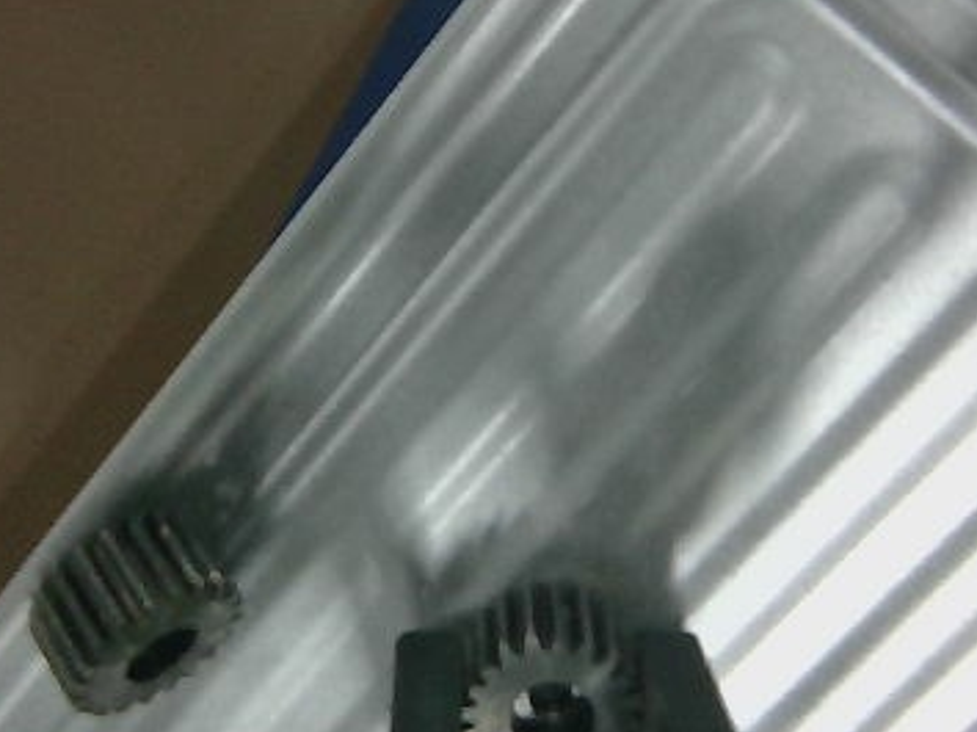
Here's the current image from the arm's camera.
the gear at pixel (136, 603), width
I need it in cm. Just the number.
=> 2.1
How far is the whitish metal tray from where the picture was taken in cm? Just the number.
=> 14.4
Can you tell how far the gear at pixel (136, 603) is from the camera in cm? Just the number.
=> 14.3
